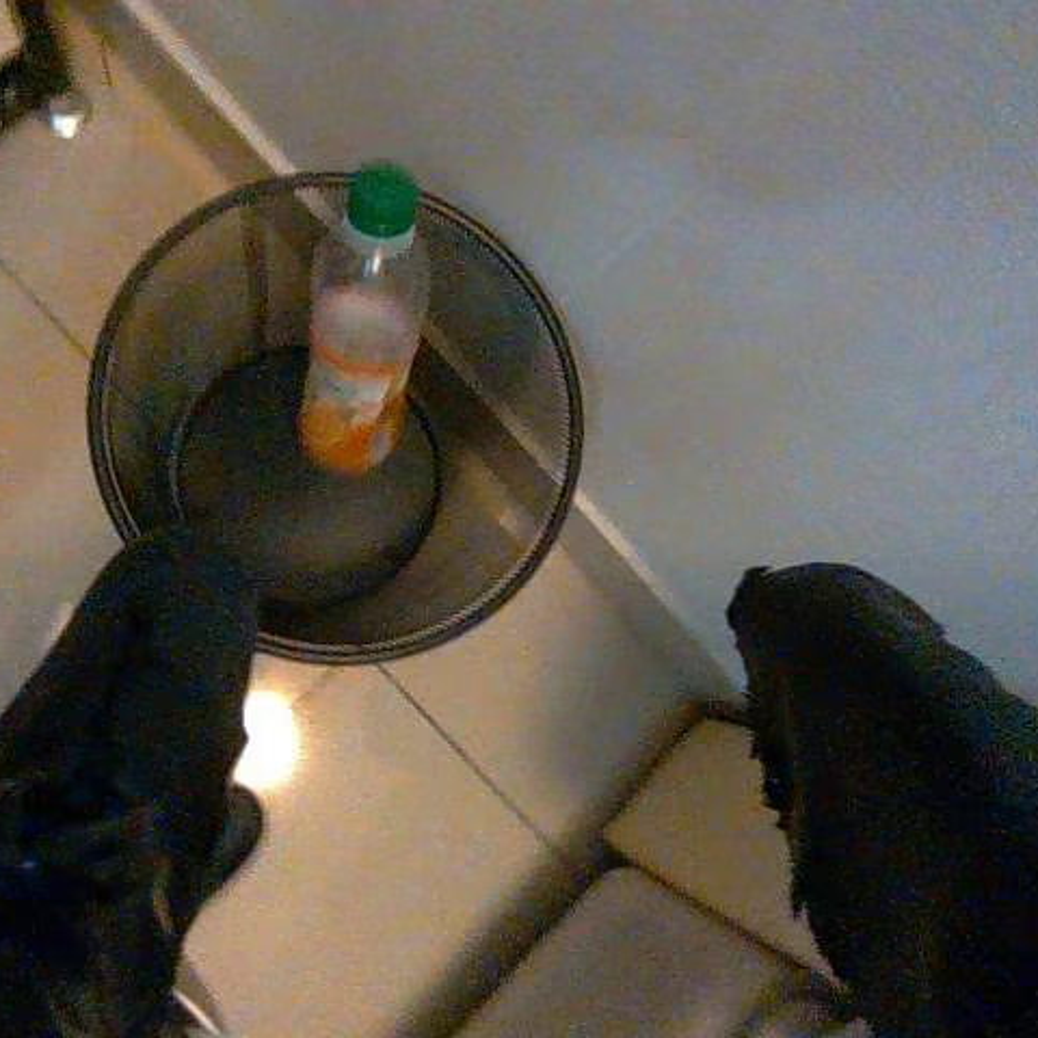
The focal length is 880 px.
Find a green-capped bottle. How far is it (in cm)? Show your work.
Position in the image: (357, 329)
Edge pixels: (310, 315), (422, 323)
Size in pixels = sqrt((422 - 310)**2 + (323 - 315)**2) = 112 px
Physical size ~ 5.8 cm
Depth = focal length * physical size / size in pixels = 880 * 5.8 / 112 = 45.6 cm
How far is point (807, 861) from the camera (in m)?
0.082
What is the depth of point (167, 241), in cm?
45.6
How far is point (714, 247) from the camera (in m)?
0.348
